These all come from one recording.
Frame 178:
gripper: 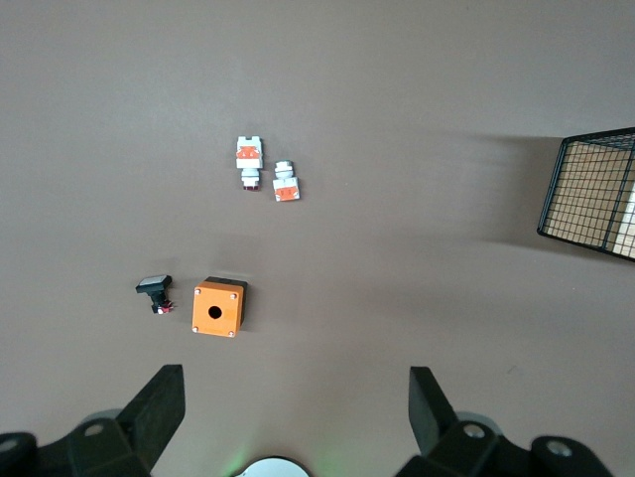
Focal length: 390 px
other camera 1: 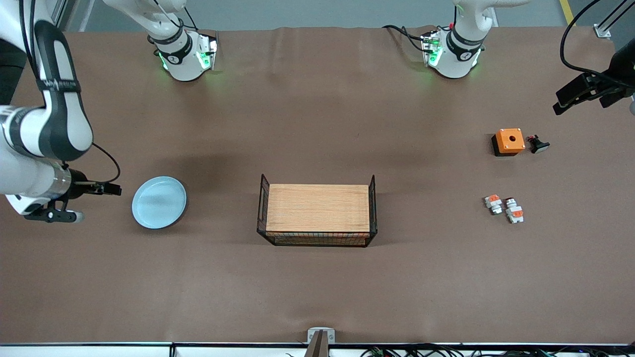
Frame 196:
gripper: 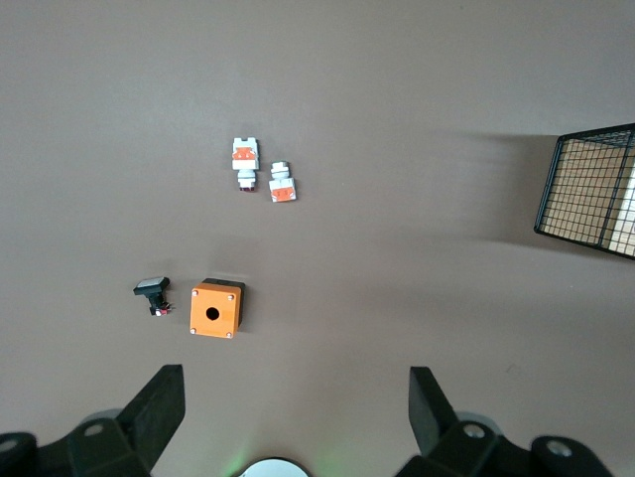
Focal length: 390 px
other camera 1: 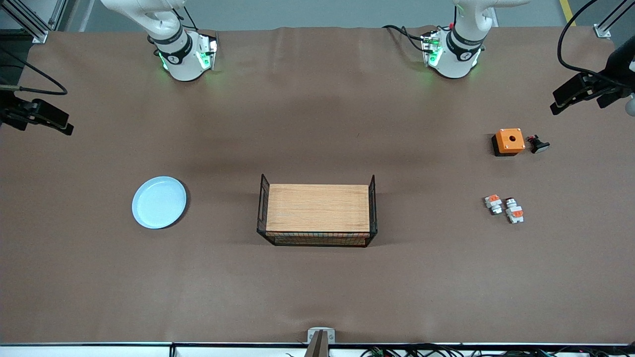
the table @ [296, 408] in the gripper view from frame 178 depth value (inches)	27.8
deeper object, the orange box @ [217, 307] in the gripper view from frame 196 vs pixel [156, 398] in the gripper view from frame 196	orange box @ [217, 307] in the gripper view from frame 196
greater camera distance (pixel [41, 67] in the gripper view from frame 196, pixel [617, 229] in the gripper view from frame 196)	pixel [41, 67] in the gripper view from frame 196
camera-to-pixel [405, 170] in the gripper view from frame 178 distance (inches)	24.6
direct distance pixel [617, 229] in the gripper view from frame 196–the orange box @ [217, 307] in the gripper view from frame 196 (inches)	22.2
